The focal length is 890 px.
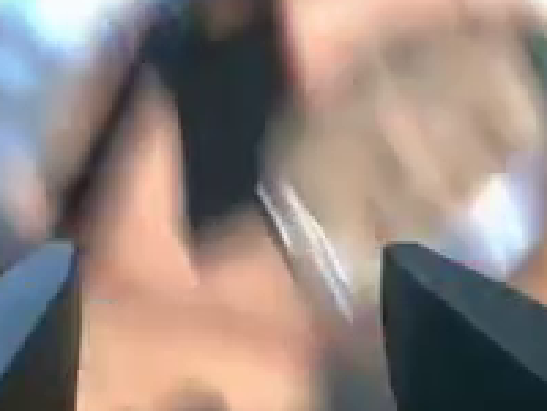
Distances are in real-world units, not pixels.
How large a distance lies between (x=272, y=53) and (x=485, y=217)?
30.7 cm

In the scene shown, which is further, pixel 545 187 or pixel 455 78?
pixel 455 78

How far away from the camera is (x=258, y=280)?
649 millimetres

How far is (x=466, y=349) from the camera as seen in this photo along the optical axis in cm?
8.6

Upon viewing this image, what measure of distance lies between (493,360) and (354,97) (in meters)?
0.586

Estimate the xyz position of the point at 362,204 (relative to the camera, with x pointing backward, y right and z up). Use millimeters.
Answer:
(-603, 57, 2)

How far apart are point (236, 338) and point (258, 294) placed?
0.034m

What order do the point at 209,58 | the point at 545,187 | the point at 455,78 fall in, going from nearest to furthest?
the point at 545,187
the point at 455,78
the point at 209,58

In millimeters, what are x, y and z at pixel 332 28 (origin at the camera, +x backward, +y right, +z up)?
(-737, 47, 146)

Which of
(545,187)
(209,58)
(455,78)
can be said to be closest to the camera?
(545,187)

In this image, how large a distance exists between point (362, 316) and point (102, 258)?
312 mm

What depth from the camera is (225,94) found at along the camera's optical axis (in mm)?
792

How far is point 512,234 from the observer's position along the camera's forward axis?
514mm

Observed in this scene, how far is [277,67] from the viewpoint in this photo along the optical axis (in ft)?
2.499

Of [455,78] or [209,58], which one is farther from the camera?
[209,58]

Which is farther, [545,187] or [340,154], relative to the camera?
[340,154]

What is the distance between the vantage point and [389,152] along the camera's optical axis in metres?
0.611

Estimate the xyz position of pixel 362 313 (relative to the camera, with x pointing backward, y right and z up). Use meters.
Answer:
(-0.567, 0.053, -0.066)

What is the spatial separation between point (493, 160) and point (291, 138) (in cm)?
19.4

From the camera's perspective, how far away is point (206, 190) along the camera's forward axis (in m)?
0.744

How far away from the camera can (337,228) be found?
1.990ft

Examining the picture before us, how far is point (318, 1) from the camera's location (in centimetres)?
76.6

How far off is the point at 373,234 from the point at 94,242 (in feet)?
1.098
